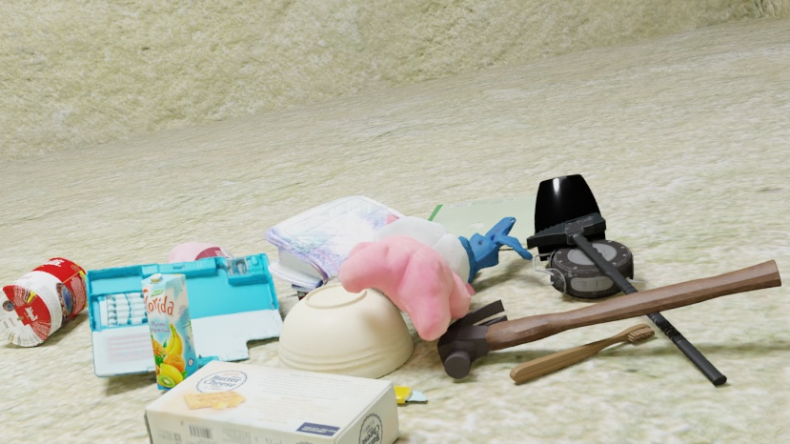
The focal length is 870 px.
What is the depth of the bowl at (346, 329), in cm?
94.7
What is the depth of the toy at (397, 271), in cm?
94.1
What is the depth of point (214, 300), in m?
1.02
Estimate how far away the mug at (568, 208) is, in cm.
111.6
